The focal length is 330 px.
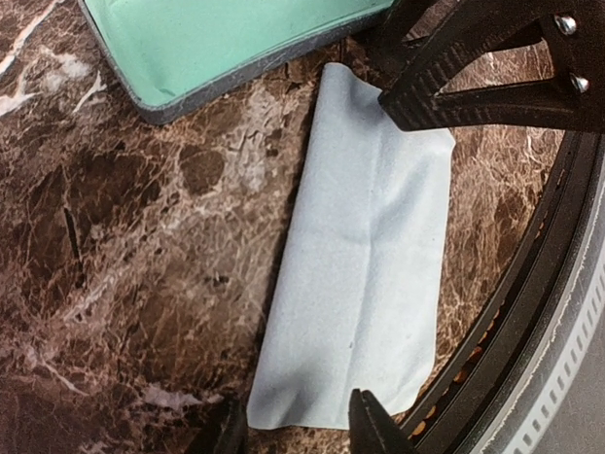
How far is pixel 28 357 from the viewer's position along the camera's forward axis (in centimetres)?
8.2

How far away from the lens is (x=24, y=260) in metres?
0.085

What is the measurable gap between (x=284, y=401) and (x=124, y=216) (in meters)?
0.084

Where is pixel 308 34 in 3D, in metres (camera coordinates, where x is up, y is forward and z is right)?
(0.068, 0.106, 0.003)

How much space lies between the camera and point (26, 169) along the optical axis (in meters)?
0.087

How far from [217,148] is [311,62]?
0.171 feet

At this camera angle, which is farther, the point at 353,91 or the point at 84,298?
the point at 353,91

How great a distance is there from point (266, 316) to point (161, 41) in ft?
0.347

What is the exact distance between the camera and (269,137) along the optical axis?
0.114 meters

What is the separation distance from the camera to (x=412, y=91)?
3.68 inches

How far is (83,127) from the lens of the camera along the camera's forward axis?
0.094 m

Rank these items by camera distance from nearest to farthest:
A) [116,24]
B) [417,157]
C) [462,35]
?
[462,35] < [116,24] < [417,157]

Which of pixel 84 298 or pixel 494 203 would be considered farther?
pixel 494 203

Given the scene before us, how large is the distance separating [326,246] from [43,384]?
115 millimetres

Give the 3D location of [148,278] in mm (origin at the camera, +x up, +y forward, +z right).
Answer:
(-17, 99, -49)

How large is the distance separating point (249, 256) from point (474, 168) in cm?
11.2

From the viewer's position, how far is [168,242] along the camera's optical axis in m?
0.101

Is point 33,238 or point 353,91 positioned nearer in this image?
point 33,238

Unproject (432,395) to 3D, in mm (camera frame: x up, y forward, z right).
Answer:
(-74, 128, 58)

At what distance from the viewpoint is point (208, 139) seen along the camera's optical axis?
4.24 inches

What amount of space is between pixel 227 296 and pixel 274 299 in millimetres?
16

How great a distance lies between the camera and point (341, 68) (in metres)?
0.124

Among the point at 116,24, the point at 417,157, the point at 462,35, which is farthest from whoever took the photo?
the point at 417,157
